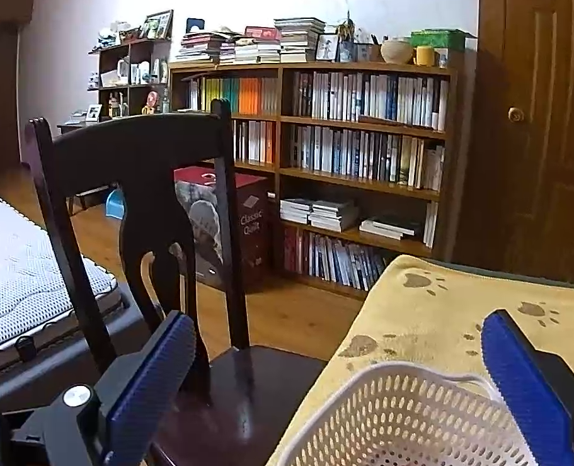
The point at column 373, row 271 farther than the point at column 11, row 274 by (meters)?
About 0.67 m further away.
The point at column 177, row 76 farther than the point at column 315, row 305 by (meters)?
About 0.32 m further away.
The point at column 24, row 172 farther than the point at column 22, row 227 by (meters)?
About 2.58 m further away.
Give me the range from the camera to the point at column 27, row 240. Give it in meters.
Close to 1.45 m.
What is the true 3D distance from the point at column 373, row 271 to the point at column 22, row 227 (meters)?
I'd say 1.75 m.
